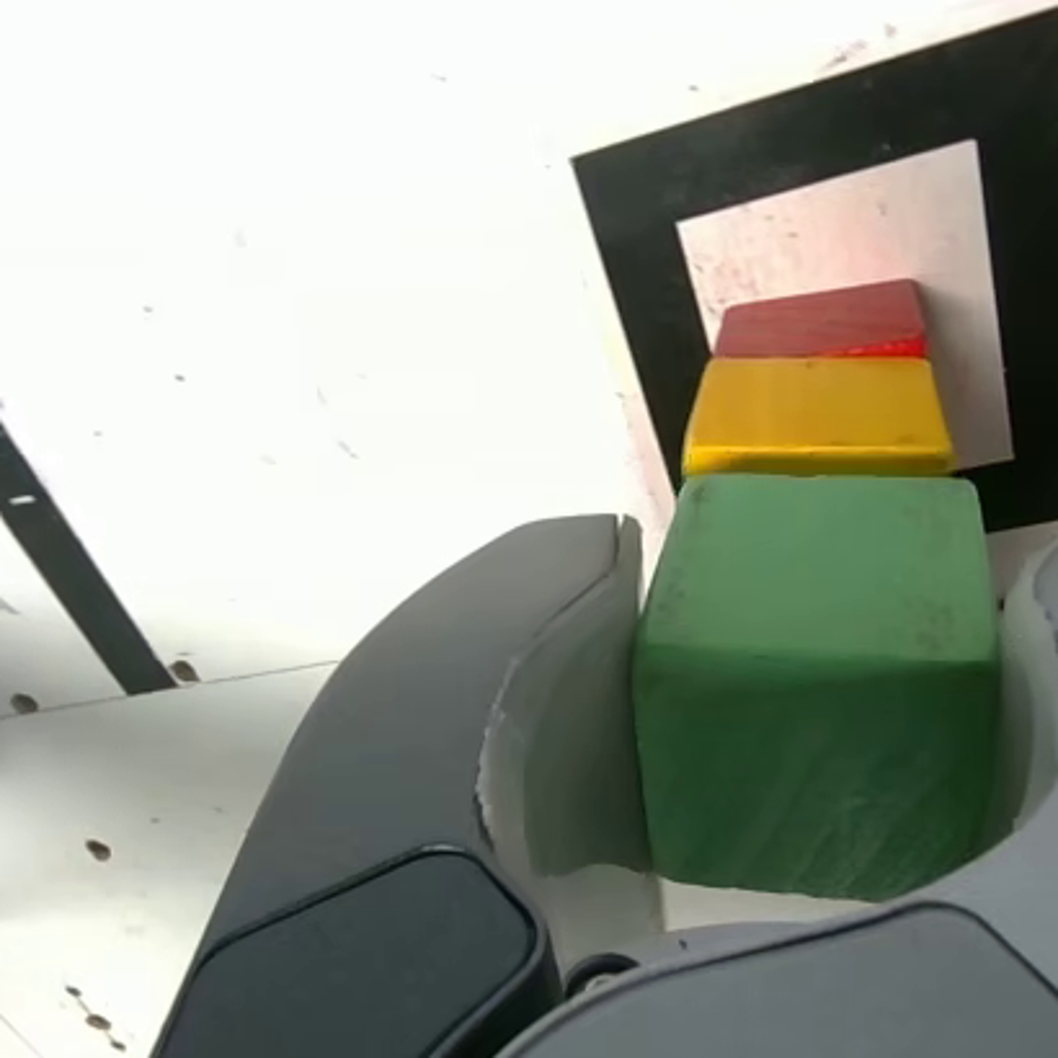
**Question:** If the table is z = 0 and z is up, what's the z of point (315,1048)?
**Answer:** 18.9 cm

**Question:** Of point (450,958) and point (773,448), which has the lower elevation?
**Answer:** point (773,448)

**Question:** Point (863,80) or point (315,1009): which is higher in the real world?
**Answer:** point (315,1009)

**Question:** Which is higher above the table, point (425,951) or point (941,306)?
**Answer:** point (425,951)

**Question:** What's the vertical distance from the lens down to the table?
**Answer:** 22.2 cm

